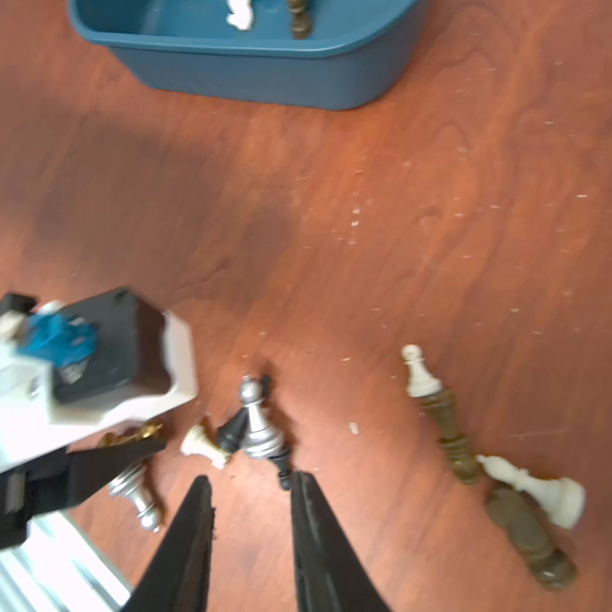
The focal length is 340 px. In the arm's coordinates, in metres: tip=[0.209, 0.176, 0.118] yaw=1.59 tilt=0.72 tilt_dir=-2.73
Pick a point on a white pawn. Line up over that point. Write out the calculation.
White pawn: at (424, 383)
Where the gripper would land: (321, 432)
Gap right in the picture ≈ 0.055 m
Gap up in the picture ≈ 0.028 m
Picture right, in the arm's axes = (cos(yaw), sin(yaw)) = (cos(1.59), sin(1.59)) = (-0.019, 1.000)
Picture up, in the arm's axes = (-sin(yaw), cos(yaw)) = (-1.000, -0.019)
Move = gap right × picture right + gap up × picture up = 0.055 × (-0.019, 1.000) + 0.028 × (-1.000, -0.019) = (-0.029, 0.054) m
New position = tip + move = (0.209, 0.176) + (-0.029, 0.054) = (0.180, 0.230) m
Distance to move = √((-0.029)² + 0.054²) = 0.061 m
Already lined up (within 0.02 m)? 0.061 ≥ 0.02, so no
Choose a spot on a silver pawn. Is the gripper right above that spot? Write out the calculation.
Silver pawn: at (128, 487)
Where the gripper would land: (321, 432)
Gap right in the picture ≈ -0.127 m
Gap up in the picture ≈ -0.039 m
Picture right, in the arm's axes = (cos(yaw), sin(yaw)) = (cos(1.59), sin(1.59)) = (-0.019, 1.000)
Picture up, in the arm's axes = (-sin(yaw), cos(yaw)) = (-1.000, -0.019)
Move = gap right × picture right + gap up × picture up = -0.127 × (-0.019, 1.000) + (-0.039) × (-1.000, -0.019) = (0.041, -0.126) m
New position = tip + move = (0.209, 0.176) + (0.041, -0.126) = (0.250, 0.050) m
Distance to move = √(0.041² + (-0.126)²) = 0.133 m
Lined up (within 0.02 m)? 0.133 ≥ 0.02, so no
